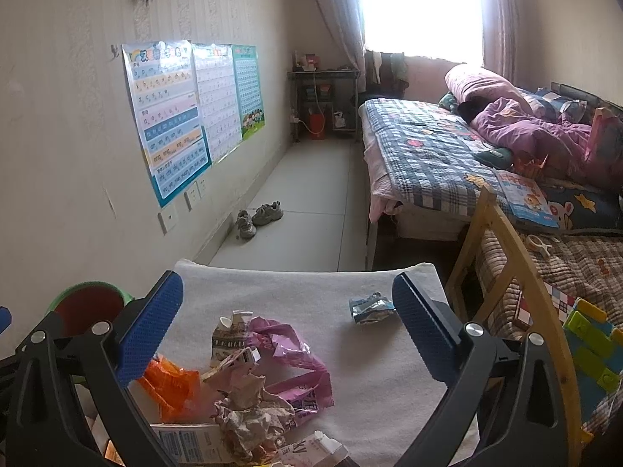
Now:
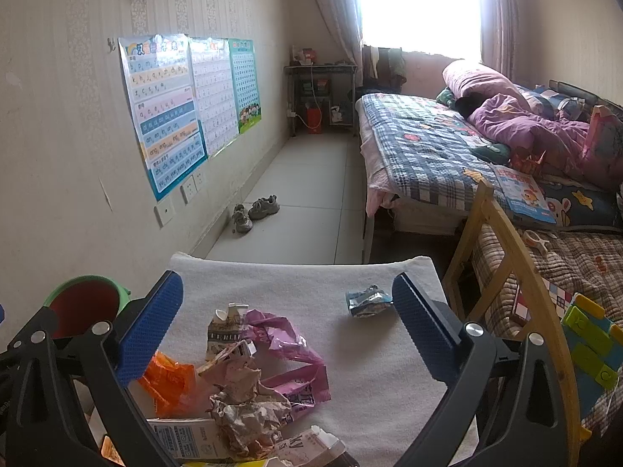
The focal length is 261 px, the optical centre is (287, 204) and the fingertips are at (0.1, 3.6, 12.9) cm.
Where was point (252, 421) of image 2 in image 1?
[256, 427]
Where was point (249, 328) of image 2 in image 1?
[253, 335]
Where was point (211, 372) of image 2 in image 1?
[215, 378]
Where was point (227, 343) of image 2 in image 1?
[231, 350]
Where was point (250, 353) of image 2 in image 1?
[254, 360]
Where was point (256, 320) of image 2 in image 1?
[261, 327]
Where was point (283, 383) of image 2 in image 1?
[287, 390]
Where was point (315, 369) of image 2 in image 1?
[319, 376]
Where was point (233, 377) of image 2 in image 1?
[237, 383]
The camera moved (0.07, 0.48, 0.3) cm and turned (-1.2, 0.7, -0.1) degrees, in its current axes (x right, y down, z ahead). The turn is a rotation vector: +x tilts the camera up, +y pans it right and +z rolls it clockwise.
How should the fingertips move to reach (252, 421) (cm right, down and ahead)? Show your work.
Same point in image 1: (256, 427)
Lens distortion: too large to triangulate
Depth by eye ≈ 21.4 cm
Right of the camera ≈ -4.0 cm
Down from the camera ≈ 24.5 cm
From the fingertips = (right, down, depth) - fingertips = (-4.0, 24.5, 21.4) - (0.1, 3.6, 12.9) = (-4.1, 20.9, 8.5) cm
Would the fingertips close on that exact spot? no
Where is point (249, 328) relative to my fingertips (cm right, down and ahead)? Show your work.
Same point in image 1: (253, 335)
Lens distortion: too large to triangulate
Depth by eye ≈ 31.9 cm
Right of the camera ≈ -5.1 cm
Down from the camera ≈ 16.8 cm
From the fingertips = (right, down, depth) - fingertips = (-5.1, 16.8, 31.9) - (0.1, 3.6, 12.9) = (-5.2, 13.2, 19.0) cm
Would the fingertips close on that exact spot? no
